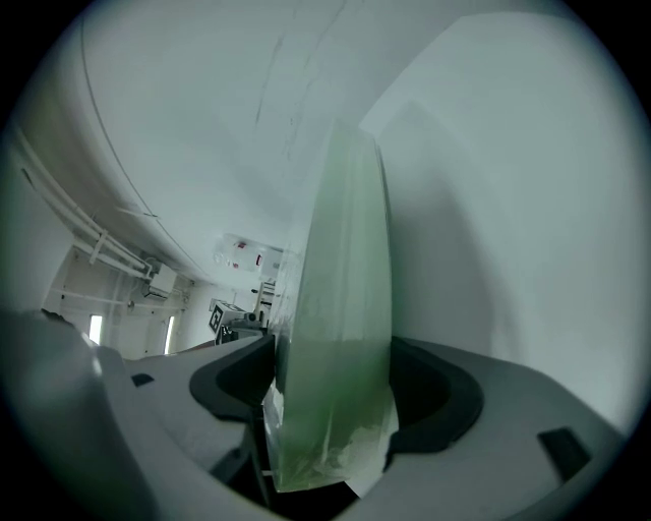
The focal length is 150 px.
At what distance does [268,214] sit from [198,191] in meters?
0.498

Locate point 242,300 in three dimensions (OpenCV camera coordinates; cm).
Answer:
(-288.3, 141.9, 481.1)

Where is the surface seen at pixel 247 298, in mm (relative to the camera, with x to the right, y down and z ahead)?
(-2734, 1362, 4912)

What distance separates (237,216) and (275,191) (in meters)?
0.441

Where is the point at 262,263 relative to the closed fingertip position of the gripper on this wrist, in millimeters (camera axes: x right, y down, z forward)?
(-596, -19, 1289)

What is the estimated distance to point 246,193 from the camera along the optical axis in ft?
2.669

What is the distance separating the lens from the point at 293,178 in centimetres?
70.1

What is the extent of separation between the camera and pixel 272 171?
66.4cm

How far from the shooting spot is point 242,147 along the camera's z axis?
536mm

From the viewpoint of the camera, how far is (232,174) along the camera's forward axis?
67.9 cm

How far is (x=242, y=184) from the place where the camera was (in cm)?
74.6

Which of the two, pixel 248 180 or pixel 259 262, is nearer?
pixel 248 180

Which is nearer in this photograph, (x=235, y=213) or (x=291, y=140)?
(x=291, y=140)

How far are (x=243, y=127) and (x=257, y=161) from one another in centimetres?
17.0

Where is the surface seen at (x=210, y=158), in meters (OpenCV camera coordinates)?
(-0.579, -0.504, 0.572)

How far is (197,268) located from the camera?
100.25 inches

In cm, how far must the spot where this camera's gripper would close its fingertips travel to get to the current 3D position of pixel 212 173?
98.2

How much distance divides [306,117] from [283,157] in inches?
8.21

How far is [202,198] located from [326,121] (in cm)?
94.4

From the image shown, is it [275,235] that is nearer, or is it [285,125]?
[285,125]

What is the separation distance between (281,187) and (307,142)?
0.993 feet

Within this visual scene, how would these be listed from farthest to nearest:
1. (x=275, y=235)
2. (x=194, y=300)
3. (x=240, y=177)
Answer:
(x=194, y=300) > (x=275, y=235) > (x=240, y=177)

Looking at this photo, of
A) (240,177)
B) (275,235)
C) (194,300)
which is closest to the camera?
(240,177)

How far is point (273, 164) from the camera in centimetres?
62.7

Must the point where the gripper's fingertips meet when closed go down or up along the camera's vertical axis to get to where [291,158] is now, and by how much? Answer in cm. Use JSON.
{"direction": "up", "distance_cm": 49.8}

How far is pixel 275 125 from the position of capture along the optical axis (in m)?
0.456
